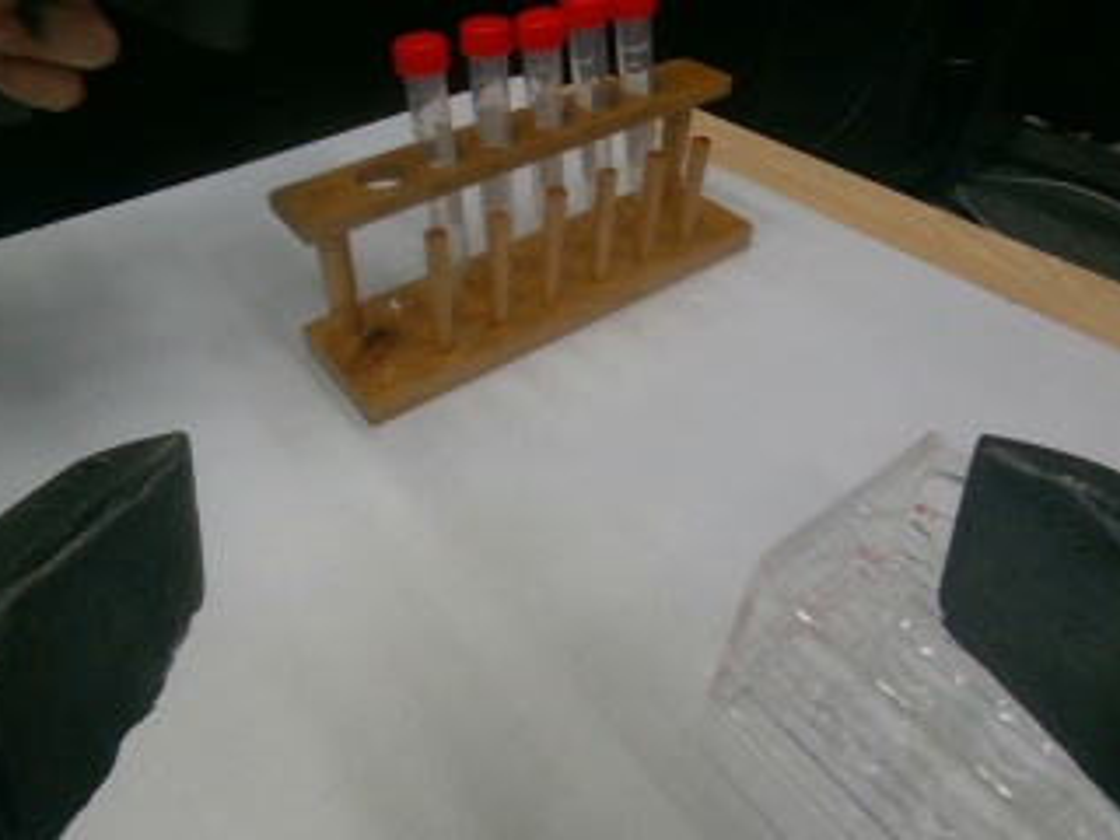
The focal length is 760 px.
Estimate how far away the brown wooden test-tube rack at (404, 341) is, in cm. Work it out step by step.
True size ≈ 19.0 cm
Edge pixels: (331, 304), (700, 181)
Size in pixels = sqrt((700 - 331)^2 + (304 - 181)^2) = 389 px
Distance from the camera = focal length * true size / size in pixels = 760 * 19.0 / 389 = 37.1 cm
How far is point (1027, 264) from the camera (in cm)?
44.0
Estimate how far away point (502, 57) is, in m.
0.316
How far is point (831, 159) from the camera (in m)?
1.480
